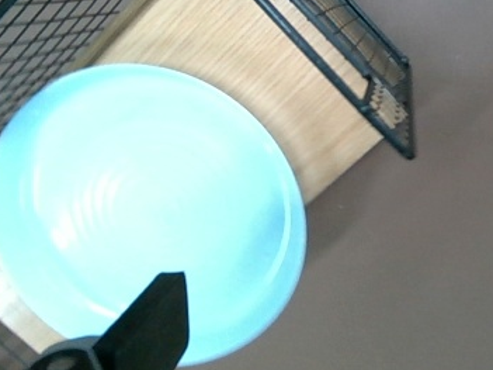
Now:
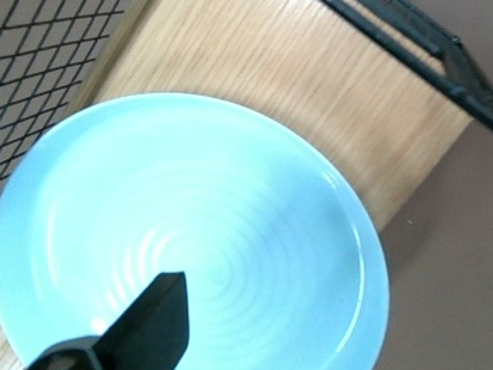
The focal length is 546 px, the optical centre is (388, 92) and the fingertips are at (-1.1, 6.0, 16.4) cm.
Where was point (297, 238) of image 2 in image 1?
[238, 199]
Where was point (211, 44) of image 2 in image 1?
[199, 34]
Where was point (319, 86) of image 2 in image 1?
[278, 82]
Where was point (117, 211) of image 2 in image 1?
[96, 153]
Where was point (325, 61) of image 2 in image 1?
[286, 63]
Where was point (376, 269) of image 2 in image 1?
[298, 234]
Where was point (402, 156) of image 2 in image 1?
[333, 148]
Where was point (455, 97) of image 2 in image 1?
[367, 116]
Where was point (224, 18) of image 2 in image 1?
[213, 16]
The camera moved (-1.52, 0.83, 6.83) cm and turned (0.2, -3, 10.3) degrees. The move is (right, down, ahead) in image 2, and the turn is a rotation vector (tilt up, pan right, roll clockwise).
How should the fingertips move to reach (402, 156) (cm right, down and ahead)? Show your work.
Match in image 1: (333, 148)
Lens distortion: small
With the camera's turn undone = (333, 148) rotated by (-0.2, 3, -10.3) degrees = (373, 156)
Disparity in x = 373 - 402 = -29 px
Pixels from centre = 373 - 388 = -15 px
Depth = (focal length · move right - pixels from centre · move ahead) / disparity = (546 · (-1.52) - (-15) · 6.83) / (-29) = (-829.92 - (-102.45)) / (-29) = -727.47 / (-29) = 25.1 cm
Right of the camera = (x - centre x) · depth / focal length = (402 - 388) · 25.1 / 546 = 0.6 cm
Down from the camera = (y - centre y) · depth / focal length = (156 - 92) · 25.1 / 546 = 2.9 cm
Offset = (right, down, depth) - fingertips = (0.6, 2.9, 25.1) - (-1.1, 6.0, 16.4) = (1.7, -3.1, 8.7) cm
Between the fingers? no
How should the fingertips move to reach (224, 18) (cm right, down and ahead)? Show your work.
Match in image 1: (213, 16)
Lens distortion: small
With the camera's turn undone = (213, 16) rotated by (-0.2, 3, -10.3) degrees = (234, 49)
Disparity in y = 49 - 18 = 31 px
Pixels from centre = 49 - 92 = -43 px
Depth = (focal length · move down - pixels from centre · move ahead) / disparity = (546 · 0.83 - (-43) · 6.83) / 31 = (453.18 - (-293.69)) / 31 = 746.87 / 31 = 24.1 cm
Right of the camera = (x - centre x) · depth / focal length = (224 - 388) · 24.1 / 546 = -7.2 cm
Down from the camera = (y - centre y) · depth / focal length = (18 - 92) · 24.1 / 546 = -3.3 cm
Offset = (right, down, depth) - fingertips = (-7.2, -3.3, 24.1) - (-1.1, 6.0, 16.4) = (-6.1, -9.3, 7.7) cm
Between the fingers? no
